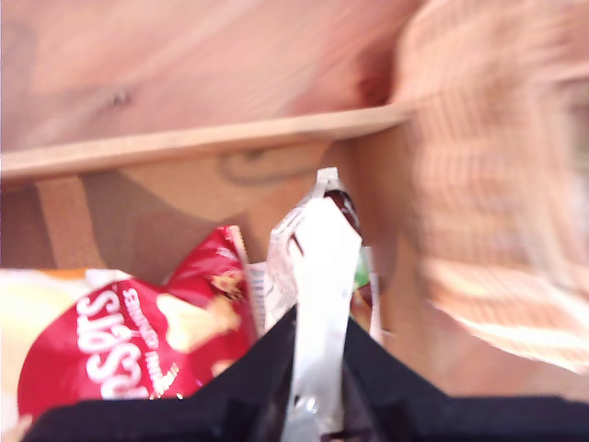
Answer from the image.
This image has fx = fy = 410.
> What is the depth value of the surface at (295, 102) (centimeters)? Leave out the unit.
22.5
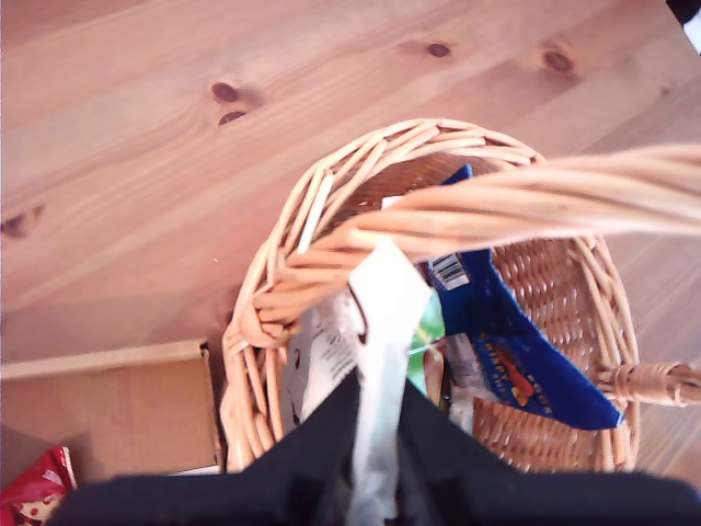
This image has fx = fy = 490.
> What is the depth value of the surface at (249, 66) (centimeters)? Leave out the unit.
33.1
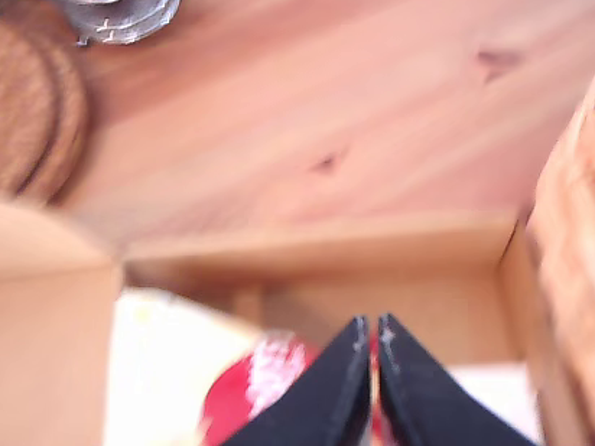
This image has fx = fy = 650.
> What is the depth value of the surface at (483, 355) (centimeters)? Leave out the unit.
35.5
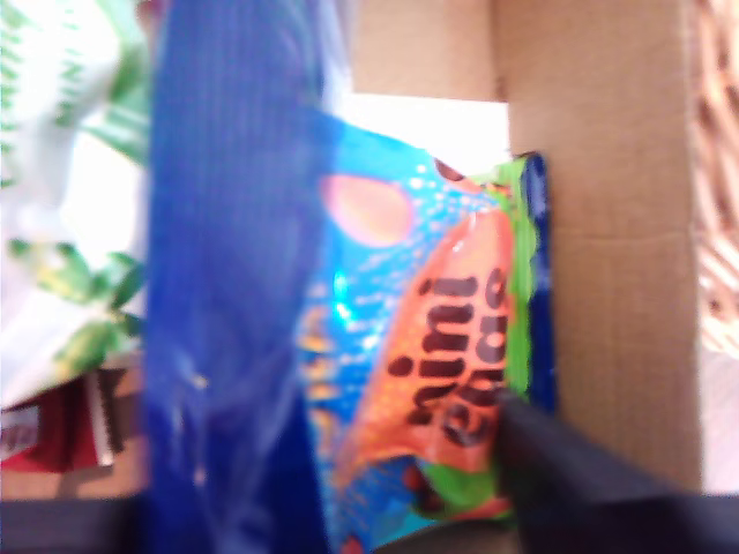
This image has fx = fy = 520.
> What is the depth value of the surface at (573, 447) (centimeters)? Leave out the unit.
9.4
